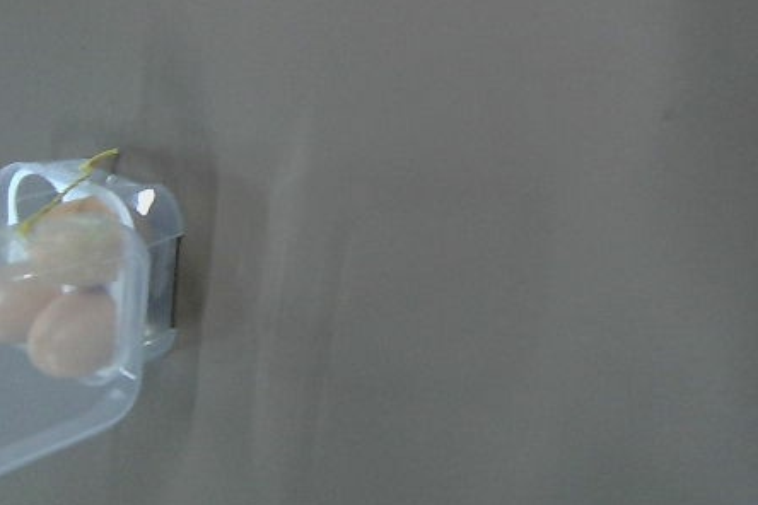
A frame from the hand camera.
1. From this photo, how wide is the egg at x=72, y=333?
I'd put it at 3.6 cm.
